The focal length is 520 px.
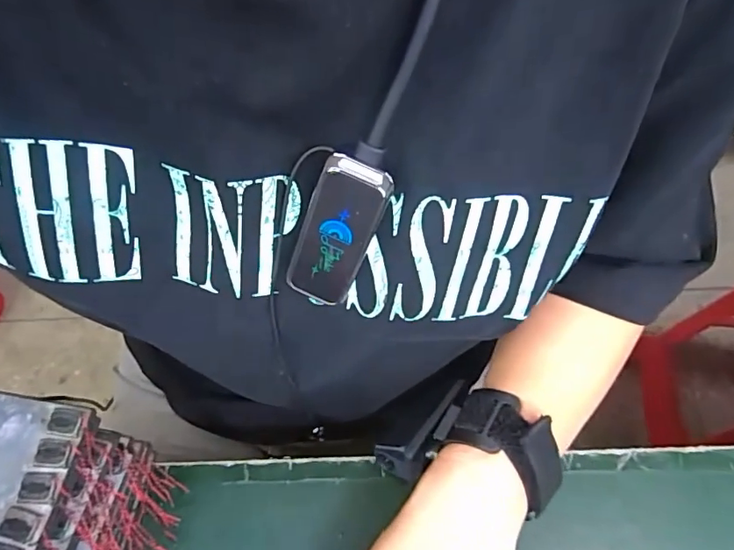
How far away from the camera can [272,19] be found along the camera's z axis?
6.16 inches

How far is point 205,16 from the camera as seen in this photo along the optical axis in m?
0.154

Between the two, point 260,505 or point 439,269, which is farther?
point 260,505

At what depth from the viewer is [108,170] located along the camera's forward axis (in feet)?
0.633

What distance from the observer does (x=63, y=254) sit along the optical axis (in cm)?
20.4

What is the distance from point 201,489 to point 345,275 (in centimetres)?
19.1

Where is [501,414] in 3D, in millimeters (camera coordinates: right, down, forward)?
(67, 70, 264)

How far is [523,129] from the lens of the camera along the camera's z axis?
0.194 metres

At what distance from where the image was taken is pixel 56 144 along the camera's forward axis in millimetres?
184

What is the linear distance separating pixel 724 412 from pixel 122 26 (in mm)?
1257

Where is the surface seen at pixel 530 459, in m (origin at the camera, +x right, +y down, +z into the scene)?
(0.078, 0.088, 0.251)

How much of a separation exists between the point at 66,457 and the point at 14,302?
1163 millimetres

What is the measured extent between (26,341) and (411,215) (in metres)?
1.198

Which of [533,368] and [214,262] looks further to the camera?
[533,368]

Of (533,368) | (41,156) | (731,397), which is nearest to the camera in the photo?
(41,156)

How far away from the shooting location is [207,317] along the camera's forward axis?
0.799 ft

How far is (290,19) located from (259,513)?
0.888 ft

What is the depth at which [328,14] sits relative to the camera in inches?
6.16

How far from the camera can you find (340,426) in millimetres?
455

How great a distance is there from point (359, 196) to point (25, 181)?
0.122m

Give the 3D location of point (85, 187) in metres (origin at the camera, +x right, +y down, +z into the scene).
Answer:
(-0.108, -0.033, 0.194)

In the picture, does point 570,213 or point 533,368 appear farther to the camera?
point 533,368

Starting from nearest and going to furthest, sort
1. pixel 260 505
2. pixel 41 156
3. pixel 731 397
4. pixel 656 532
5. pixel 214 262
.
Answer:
pixel 41 156
pixel 214 262
pixel 260 505
pixel 656 532
pixel 731 397
